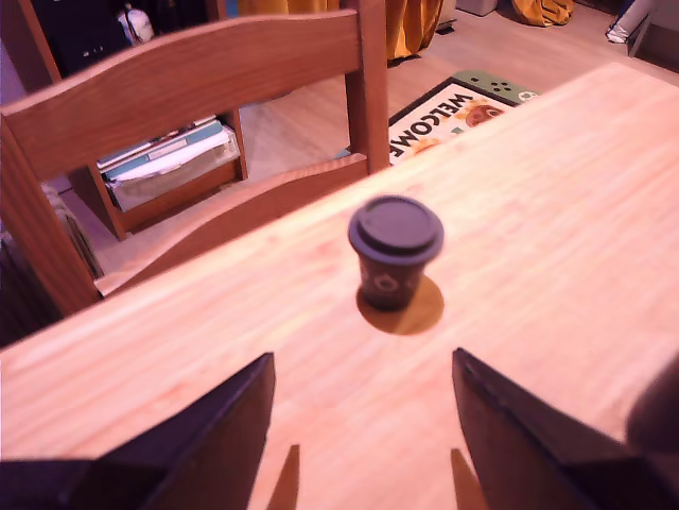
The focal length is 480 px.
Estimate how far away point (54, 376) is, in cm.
17.9
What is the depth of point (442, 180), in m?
0.263
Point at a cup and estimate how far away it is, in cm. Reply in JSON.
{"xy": [395, 233], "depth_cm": 17.4}
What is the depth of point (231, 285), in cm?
20.9
